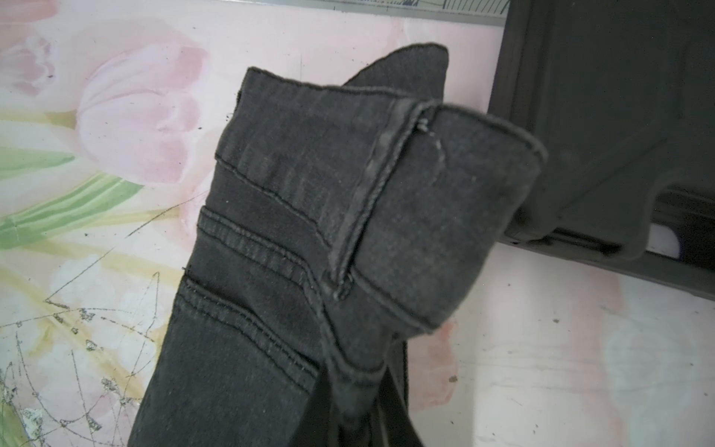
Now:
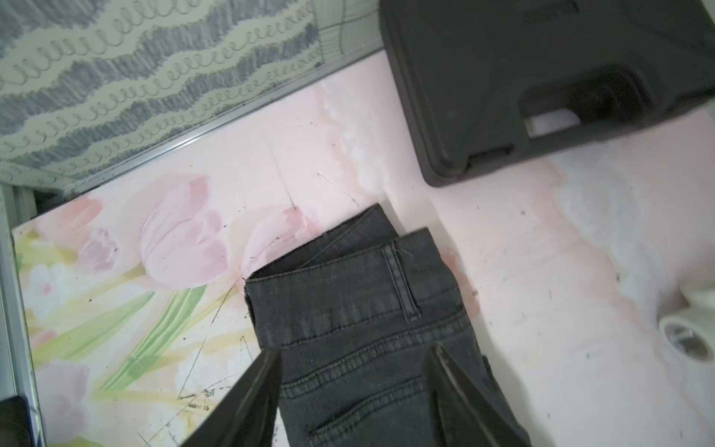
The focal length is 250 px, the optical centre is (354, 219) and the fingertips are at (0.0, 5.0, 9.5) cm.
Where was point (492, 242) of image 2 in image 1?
[503, 334]
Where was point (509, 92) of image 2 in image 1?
[654, 176]
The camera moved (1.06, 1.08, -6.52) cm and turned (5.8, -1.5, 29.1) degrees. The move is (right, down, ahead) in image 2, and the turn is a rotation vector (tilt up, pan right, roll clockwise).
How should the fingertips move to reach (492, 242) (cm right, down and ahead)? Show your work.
Match in image 1: (503, 334)
Lens distortion: small
Without the rotation = (503, 334) rotated by (-5.8, 1.5, -29.1) degrees = (563, 272)
Shift in x = 563 - 492 = 71 px
Pixels from centre = 563 - 354 = 209 px
Depth = (focal length * move right - pixels from centre * move ahead) / shift = (250 * 1.06 - 209 * (-6.52)) / 71 = (265 - (-1362.68)) / 71 = 1627.68 / 71 = 22.9 cm
Right of the camera = (x - centre x) * depth / focal length = (492 - 354) * 22.9 / 250 = 12.6 cm
Down from the camera = (y - centre y) * depth / focal length = (242 - 219) * 22.9 / 250 = 2.1 cm
Offset = (right, down, depth) - fingertips = (12.6, 2.1, 22.9) - (0.0, 5.0, 9.5) = (12.6, -2.9, 13.4) cm
Would closing now pinch that exact spot? no
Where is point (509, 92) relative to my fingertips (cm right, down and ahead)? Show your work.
Match in image 1: (654, 176)
Lens distortion: small
Without the rotation = (654, 176) rotated by (-5.8, 1.5, -29.1) degrees = (605, 60)
Shift in x = 605 - 509 = 96 px
Pixels from centre = 605 - 354 = 251 px
Depth = (focal length * move right - pixels from centre * move ahead) / shift = (250 * 1.06 - 251 * (-6.52)) / 96 = (265 - (-1636.52)) / 96 = 1901.52 / 96 = 19.8 cm
Right of the camera ≈ 12.3 cm
Down from the camera ≈ -9.4 cm
Offset = (right, down, depth) - fingertips = (12.3, -9.4, 19.8) - (0.0, 5.0, 9.5) = (12.3, -14.4, 10.3) cm
Would closing now pinch that exact spot? no
